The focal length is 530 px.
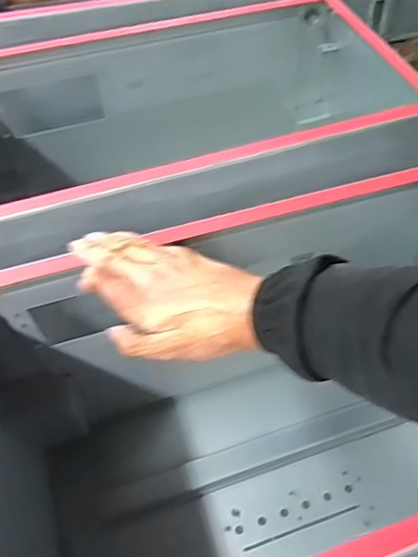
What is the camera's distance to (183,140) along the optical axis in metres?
0.82

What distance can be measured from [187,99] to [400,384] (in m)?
0.59

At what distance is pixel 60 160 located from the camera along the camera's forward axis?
791 mm

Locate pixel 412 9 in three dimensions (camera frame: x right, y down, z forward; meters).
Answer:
(0.827, -1.088, 2.094)

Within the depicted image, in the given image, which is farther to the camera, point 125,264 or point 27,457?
point 27,457

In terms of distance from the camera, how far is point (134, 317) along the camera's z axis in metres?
0.40

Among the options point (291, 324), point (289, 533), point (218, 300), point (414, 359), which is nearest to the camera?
point (414, 359)

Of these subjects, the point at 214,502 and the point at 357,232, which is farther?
the point at 214,502

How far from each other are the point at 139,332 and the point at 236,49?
1.617 feet

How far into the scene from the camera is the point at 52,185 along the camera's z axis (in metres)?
0.86

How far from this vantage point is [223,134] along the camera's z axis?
82.4 centimetres

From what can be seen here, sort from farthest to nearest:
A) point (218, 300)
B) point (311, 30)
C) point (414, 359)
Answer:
point (311, 30)
point (218, 300)
point (414, 359)

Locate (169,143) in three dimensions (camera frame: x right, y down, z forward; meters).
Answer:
(-0.056, -0.202, 0.819)

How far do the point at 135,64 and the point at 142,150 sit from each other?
0.12 meters

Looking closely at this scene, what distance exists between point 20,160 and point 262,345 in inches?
22.67

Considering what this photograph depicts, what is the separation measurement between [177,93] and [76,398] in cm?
44.4

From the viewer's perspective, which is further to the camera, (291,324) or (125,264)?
(125,264)

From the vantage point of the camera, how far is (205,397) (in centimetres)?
67.8

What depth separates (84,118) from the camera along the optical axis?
0.77 m

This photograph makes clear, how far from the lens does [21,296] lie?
1.609 feet

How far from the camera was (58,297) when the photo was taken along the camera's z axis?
505 mm

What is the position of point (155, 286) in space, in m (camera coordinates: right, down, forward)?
(-0.038, 0.007, 0.404)

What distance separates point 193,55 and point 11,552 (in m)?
0.64
